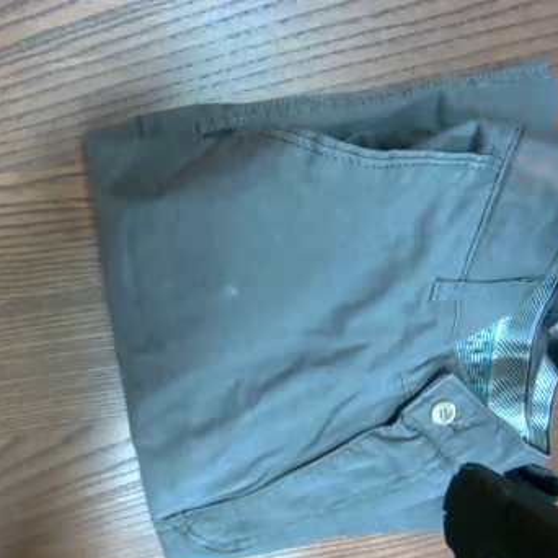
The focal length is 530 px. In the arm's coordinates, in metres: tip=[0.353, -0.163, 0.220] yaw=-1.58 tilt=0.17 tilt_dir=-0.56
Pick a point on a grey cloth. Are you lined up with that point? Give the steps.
Grey cloth: at (333, 229)
Where the gripper would land: (170, 237)
Error right in the image ≈ 0.094 m
Error up in the image ≈ 0.006 m
Image right, in the arm's axes = (cos(yaw), sin(yaw)) = (cos(-1.58), sin(-1.58)) = (-0.009, -1.000)
Image up, in the arm's axes = (-sin(yaw), cos(yaw)) = (1.000, -0.009)
Move = error right × image right + error up × image up = 0.094 × (-0.009, -1.000) + 0.006 × (1.000, -0.009) = (0.005, -0.094) m
Target = tip + move = (0.353, -0.163) + (0.005, -0.094) = (0.358, -0.257) m
Distance to move = √(0.005² + (-0.094)²) = 0.094 m
Lined up (within 0.02 m)? 0.094 ≥ 0.02, so no
